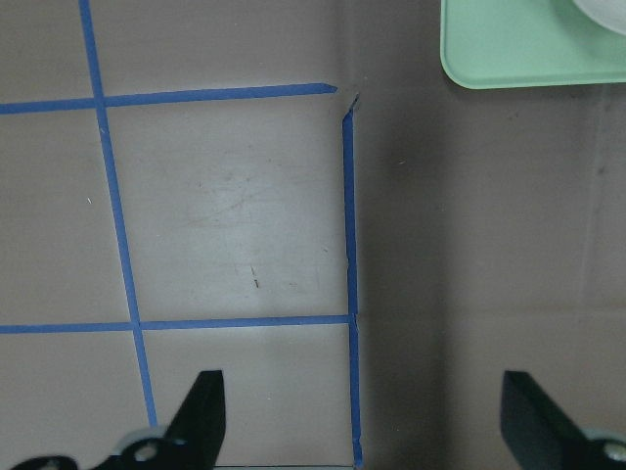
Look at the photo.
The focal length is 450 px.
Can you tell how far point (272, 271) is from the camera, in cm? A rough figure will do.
48

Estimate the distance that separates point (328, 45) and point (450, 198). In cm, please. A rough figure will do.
19

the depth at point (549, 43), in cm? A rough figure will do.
41

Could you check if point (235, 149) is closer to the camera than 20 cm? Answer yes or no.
No

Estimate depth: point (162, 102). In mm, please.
437

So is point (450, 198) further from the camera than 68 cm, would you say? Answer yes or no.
No

